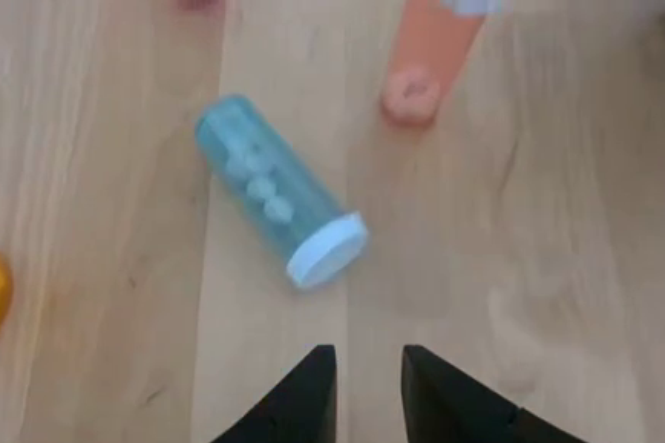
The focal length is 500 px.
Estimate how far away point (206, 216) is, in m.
0.16
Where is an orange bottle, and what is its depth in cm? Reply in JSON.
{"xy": [442, 23], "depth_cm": 13.6}
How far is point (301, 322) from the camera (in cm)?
15.6
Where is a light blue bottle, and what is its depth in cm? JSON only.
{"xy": [314, 235], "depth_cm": 13.8}
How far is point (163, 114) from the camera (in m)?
0.17
